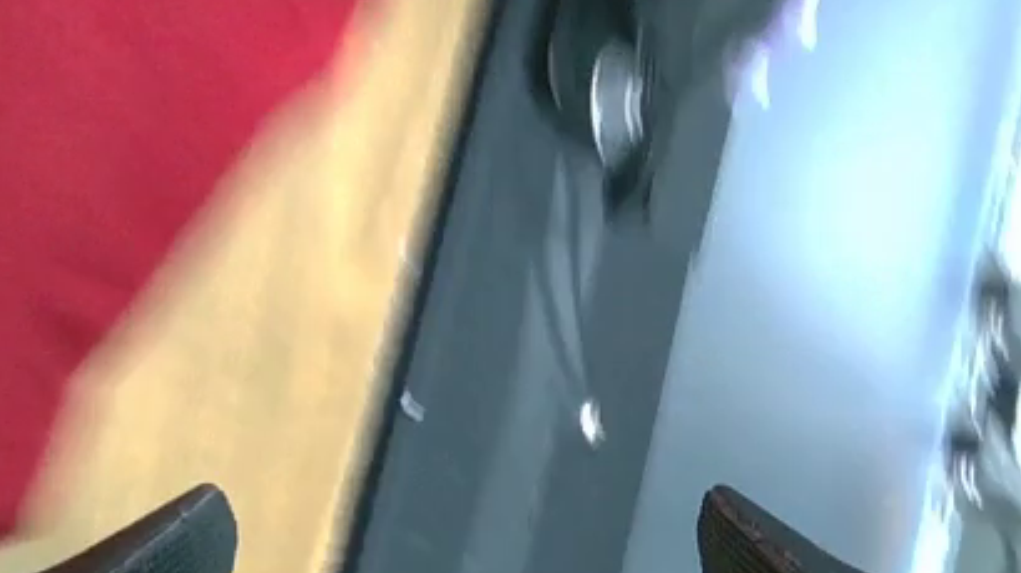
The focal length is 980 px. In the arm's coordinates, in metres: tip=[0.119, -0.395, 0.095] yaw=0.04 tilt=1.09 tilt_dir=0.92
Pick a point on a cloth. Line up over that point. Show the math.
Cloth: at (3, 8)
Spot straight below the gripper: (169, 446)
Offset right in the picture ≈ -0.031 m
Offset up in the picture ≈ 0.081 m
Picture right, in the arm's axes = (cos(yaw), sin(yaw)) = (cos(0.04), sin(0.04)) = (0.999, 0.040)
Picture up, in the arm's axes = (-sin(yaw), cos(yaw)) = (-0.040, 0.999)
Move = offset right × picture right + offset up × picture up = -0.031 × (0.999, 0.040) + 0.081 × (-0.040, 0.999) = (-0.034, 0.080) m
New position = tip + move = (0.119, -0.395) + (-0.034, 0.080) = (0.085, -0.315) m
Distance to move = √((-0.034)² + 0.080²) = 0.087 m
Lined up before moving (within 0.02 m)? 0.087 ≥ 0.02, so no
